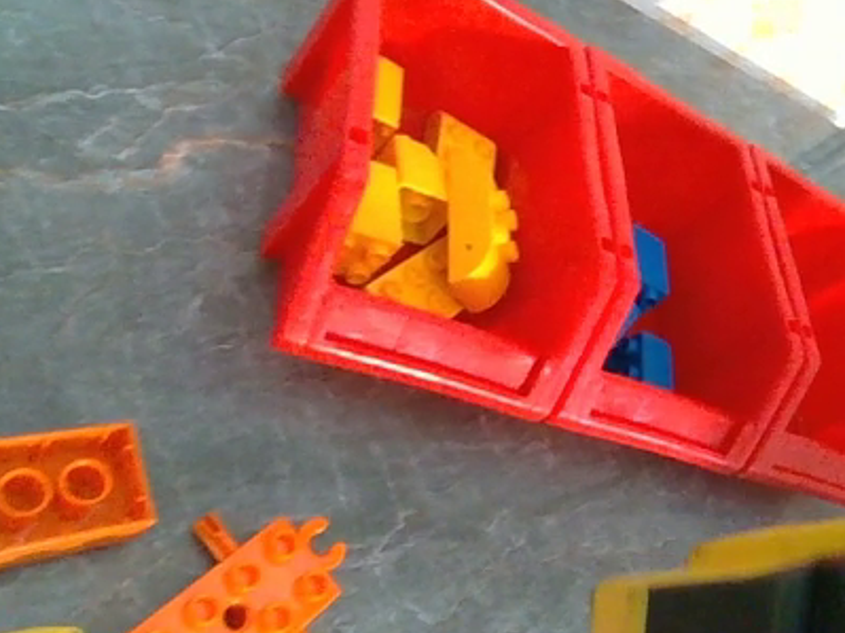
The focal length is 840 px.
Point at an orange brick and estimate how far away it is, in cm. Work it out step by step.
Position in the image: (66, 492)
Opposite edges: (32, 435), (59, 553)
Size in pixels = sqrt((59 - 32)^2 + (553 - 435)^2) = 121 px
Actual size ≈ 3.4 cm
Depth = focal length * actual size / size in pixels = 840 * 3.4 / 121 = 23.6 cm
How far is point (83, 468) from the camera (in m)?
0.237
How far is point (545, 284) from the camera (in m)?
0.354
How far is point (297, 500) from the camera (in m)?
0.294
